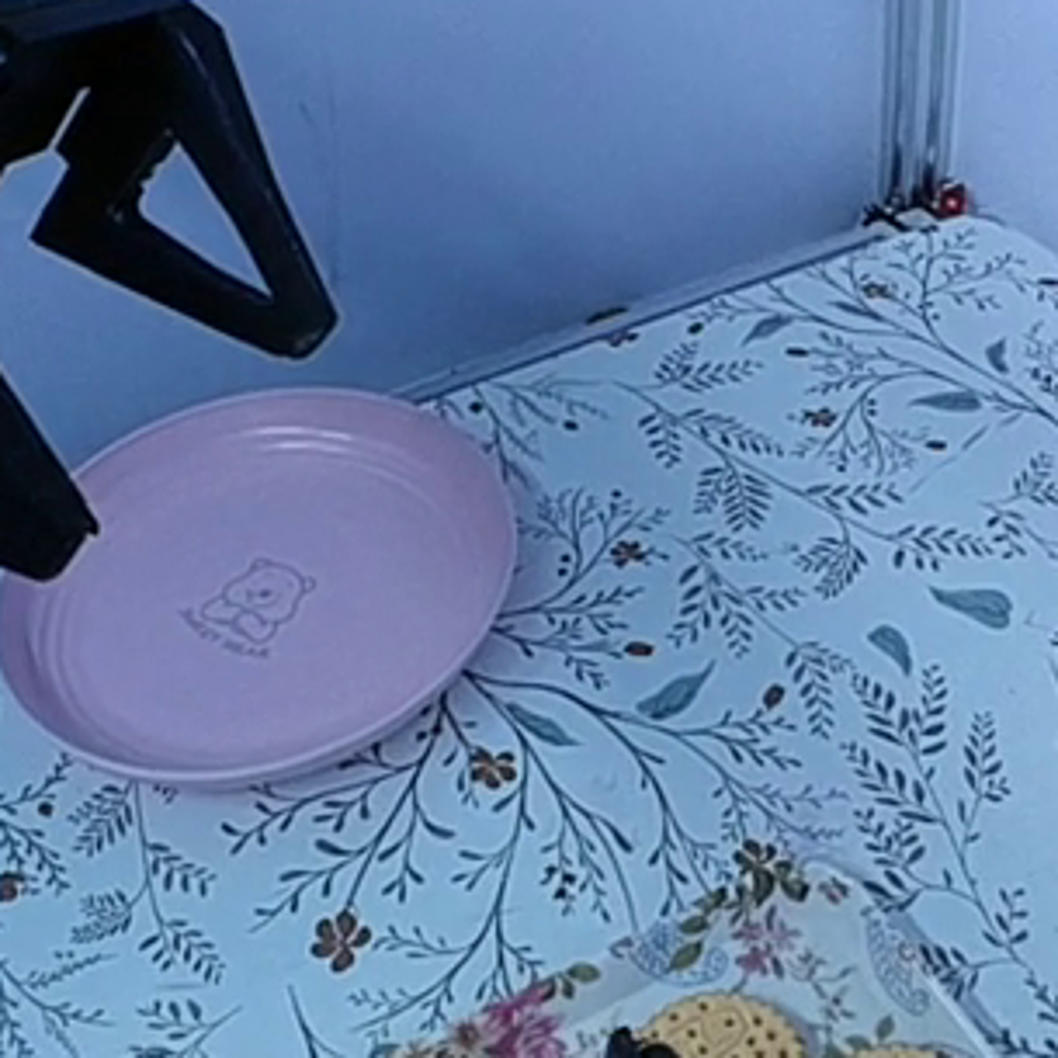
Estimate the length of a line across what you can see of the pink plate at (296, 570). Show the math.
Physical span ≈ 19.3 cm
Edges: (13, 685), (502, 489)
Apparent span = √((502 - 13)² + (685 - 489)²) = 527 px
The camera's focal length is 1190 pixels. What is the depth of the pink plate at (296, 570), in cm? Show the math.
Distance from the camera = focal length · physical span / apparent span = 1190 · 19.3 / 527 = 43.6 cm
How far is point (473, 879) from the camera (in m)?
0.344
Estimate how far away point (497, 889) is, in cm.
33.9
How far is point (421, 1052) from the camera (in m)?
0.289
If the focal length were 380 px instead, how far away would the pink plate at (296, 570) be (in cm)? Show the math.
Distance from the camera = focal length · physical span / apparent span = 380 · 19.3 / 527 = 13.9 cm
